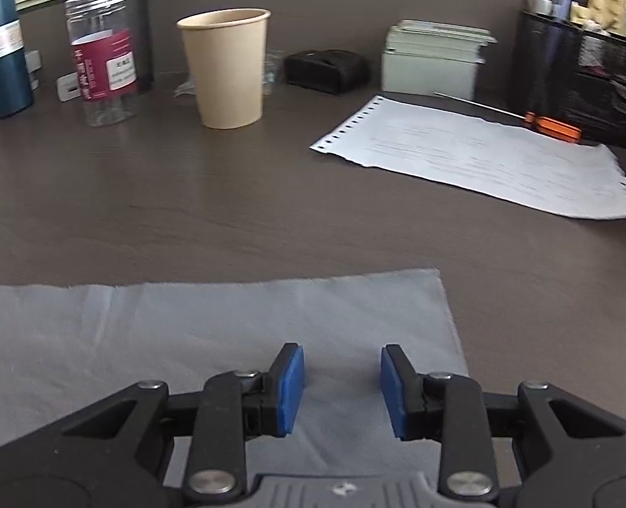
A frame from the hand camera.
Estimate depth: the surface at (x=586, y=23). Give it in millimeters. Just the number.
328
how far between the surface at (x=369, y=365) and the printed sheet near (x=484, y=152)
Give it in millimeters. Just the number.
217
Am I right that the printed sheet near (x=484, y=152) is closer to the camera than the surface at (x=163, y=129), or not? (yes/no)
yes
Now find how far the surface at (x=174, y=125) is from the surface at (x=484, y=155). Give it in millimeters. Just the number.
266
